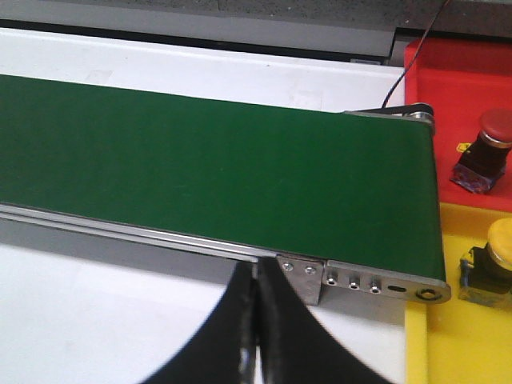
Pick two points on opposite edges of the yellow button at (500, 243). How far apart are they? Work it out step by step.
True size ~ 3.1 cm
Edge pixels: (500, 219), (500, 265)
Size in pixels = 265 - 219 = 46 px
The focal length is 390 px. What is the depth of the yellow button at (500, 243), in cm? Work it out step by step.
Distance from the camera = focal length * true size / size in pixels = 390 * 3.1 / 46 = 26.3 cm
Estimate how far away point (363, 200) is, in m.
0.29
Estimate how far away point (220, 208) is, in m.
0.29
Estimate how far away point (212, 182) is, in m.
0.31
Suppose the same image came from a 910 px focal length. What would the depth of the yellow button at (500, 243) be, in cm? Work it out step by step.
Distance from the camera = focal length * true size / size in pixels = 910 * 3.1 / 46 = 61.3 cm
